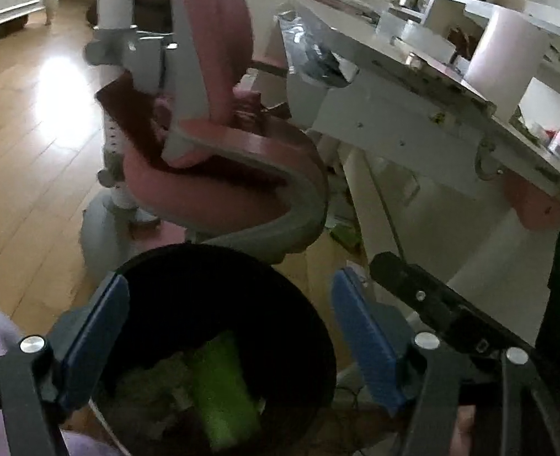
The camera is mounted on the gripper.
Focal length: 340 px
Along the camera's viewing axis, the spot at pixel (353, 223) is 135.6 centimetres out.
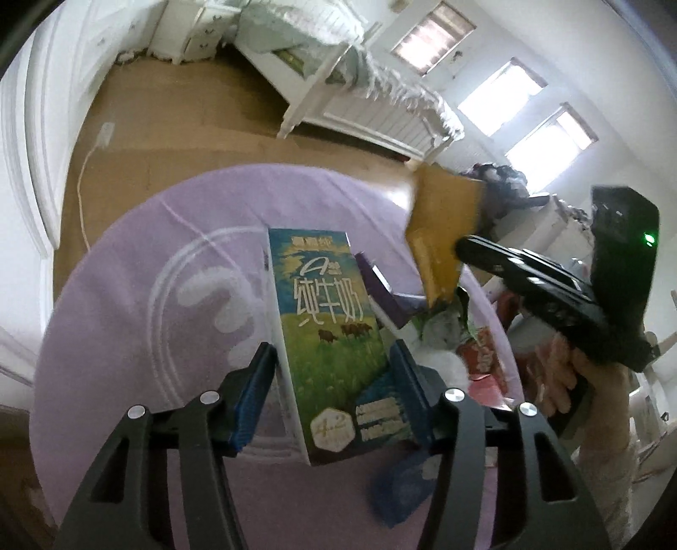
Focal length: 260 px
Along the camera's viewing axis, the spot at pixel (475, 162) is 287.2 centimetres out.
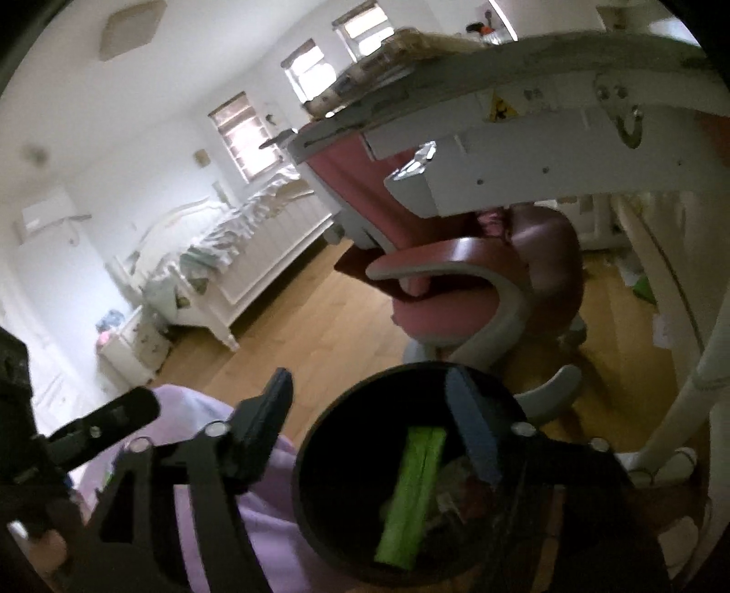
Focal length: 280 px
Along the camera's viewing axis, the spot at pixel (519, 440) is 6.7 centimetres out.
